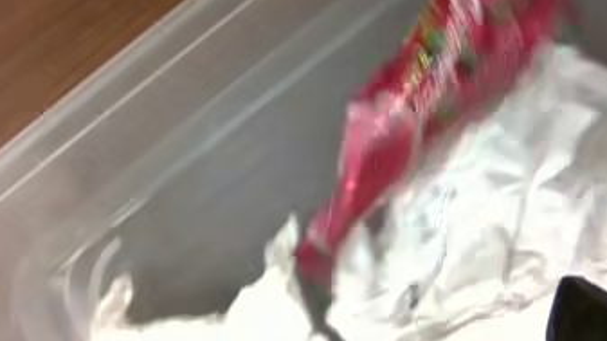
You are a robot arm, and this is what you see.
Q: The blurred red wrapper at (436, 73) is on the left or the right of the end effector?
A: Right
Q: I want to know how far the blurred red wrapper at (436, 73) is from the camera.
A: About 19.7cm
